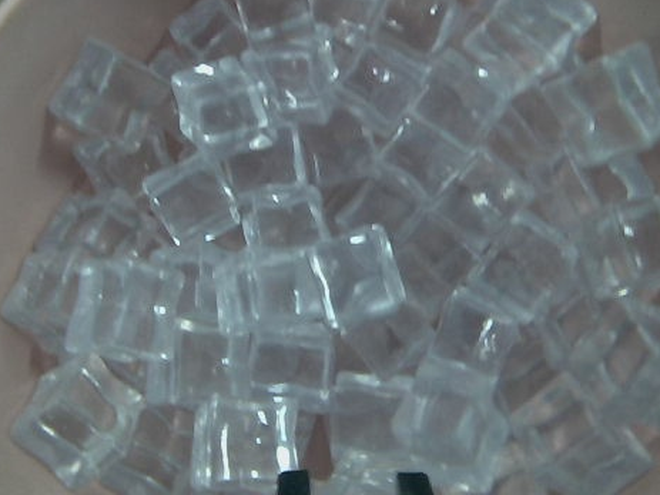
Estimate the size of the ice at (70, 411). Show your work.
Actual span ≈ 2.9 cm
Edge pixels: (37, 384), (120, 454)
Span in the image = sqrt((120 - 37)^2 + (454 - 384)^2) = 109 px
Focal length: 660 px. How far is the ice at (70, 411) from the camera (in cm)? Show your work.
Depth = focal length * actual span / span in the image = 660 * 2.9 / 109 = 17.6 cm
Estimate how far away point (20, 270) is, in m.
0.184
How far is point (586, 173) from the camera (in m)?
0.188
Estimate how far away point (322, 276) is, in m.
0.189
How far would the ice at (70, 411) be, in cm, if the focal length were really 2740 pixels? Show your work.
Depth = focal length * actual span / span in the image = 2740 * 2.9 / 109 = 72.9 cm
